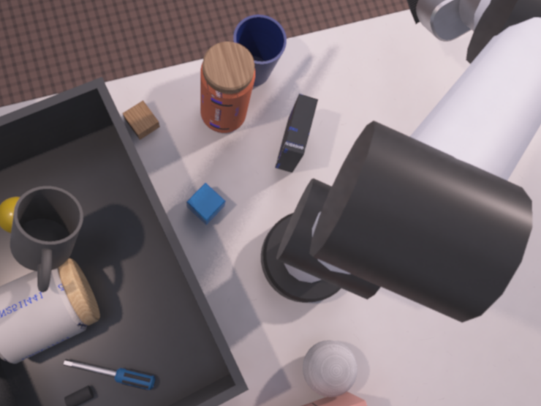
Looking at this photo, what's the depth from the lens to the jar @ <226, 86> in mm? ~600 millimeters.
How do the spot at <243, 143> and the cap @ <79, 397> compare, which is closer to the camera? The cap @ <79, 397>.
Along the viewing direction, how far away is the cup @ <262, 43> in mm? ~735 millimeters.
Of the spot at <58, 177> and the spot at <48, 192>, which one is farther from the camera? The spot at <58, 177>.
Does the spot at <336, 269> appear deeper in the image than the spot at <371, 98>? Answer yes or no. No.
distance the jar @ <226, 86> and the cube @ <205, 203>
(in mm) ~157 millimeters.
